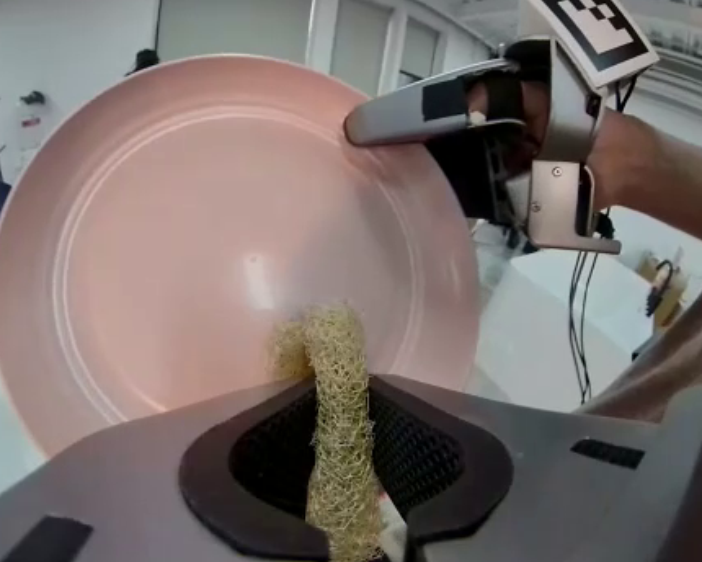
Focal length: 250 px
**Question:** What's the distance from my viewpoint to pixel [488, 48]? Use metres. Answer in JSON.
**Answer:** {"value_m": 2.73}

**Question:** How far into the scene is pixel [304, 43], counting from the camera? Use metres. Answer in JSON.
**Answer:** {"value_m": 1.93}

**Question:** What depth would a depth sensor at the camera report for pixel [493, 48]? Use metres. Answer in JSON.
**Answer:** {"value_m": 2.60}

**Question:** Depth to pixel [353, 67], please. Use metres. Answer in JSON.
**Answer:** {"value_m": 2.33}

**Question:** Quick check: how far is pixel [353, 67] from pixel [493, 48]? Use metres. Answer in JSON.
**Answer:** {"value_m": 2.48}

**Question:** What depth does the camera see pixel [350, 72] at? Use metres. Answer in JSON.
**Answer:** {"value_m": 2.35}

